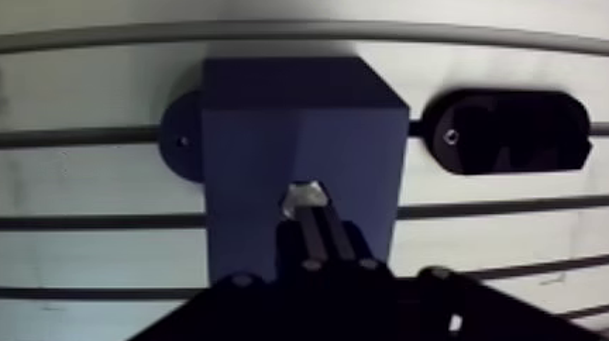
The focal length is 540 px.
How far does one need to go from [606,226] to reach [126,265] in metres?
0.314

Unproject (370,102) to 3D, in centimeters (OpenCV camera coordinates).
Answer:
(2.4, -2.5, 19.8)

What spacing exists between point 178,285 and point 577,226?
0.847 ft

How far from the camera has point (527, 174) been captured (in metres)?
0.302

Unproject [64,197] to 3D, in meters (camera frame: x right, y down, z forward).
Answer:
(-0.124, 0.014, 0.261)

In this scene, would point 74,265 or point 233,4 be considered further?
point 74,265

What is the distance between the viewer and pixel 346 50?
0.827 feet

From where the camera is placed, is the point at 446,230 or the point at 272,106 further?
the point at 446,230

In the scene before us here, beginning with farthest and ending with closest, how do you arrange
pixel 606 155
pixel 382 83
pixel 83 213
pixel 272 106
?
pixel 606 155, pixel 83 213, pixel 382 83, pixel 272 106

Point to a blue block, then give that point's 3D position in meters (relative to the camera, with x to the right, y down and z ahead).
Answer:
(282, 124), at (-0.008, -0.016, 0.188)

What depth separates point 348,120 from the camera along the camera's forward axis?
19.1 cm

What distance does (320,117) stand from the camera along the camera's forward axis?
189 mm

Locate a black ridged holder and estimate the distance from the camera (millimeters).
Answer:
[506, 130], 271 millimeters

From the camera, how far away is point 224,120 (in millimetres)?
183

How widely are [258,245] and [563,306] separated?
27.2 cm

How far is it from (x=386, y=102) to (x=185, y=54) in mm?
99

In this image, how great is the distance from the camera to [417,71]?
0.262 m

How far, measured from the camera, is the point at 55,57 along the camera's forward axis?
0.749 feet

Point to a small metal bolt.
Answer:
(303, 197)

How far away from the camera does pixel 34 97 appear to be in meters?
0.235
